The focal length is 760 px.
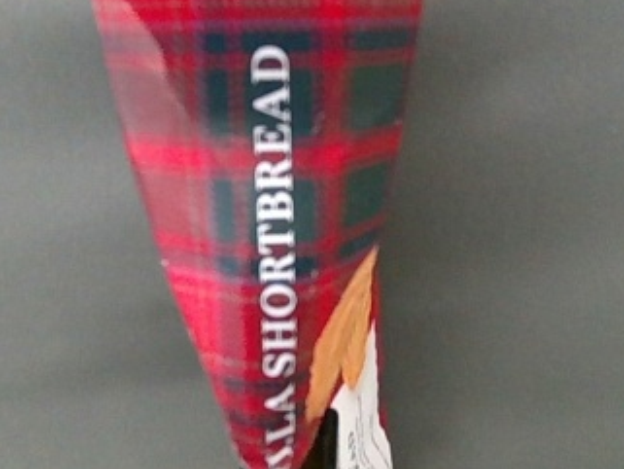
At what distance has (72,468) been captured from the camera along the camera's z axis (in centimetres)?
25.6

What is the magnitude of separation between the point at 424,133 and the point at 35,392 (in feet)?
0.476

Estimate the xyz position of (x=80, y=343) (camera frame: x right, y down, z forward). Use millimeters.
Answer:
(-71, 33, 236)

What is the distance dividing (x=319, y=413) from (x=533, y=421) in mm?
163

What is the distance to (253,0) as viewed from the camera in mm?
86

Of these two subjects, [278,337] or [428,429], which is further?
[428,429]

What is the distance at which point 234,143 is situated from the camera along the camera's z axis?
93 millimetres

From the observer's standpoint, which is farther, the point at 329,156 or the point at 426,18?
the point at 426,18

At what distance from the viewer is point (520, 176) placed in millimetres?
217

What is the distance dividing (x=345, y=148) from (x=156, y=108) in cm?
2.4

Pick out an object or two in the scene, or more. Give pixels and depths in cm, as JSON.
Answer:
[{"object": "red tartan box", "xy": [273, 133], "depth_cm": 9.2}]

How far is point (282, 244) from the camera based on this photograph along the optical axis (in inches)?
3.85

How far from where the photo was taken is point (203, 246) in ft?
0.324

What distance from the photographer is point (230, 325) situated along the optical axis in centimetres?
10.2

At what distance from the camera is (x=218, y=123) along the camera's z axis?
9.2 centimetres

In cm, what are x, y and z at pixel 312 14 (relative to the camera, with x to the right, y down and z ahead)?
(0.0, -2.6, 8.7)

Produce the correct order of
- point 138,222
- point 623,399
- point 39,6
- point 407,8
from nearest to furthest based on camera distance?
point 407,8
point 39,6
point 138,222
point 623,399

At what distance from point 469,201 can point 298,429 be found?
125mm
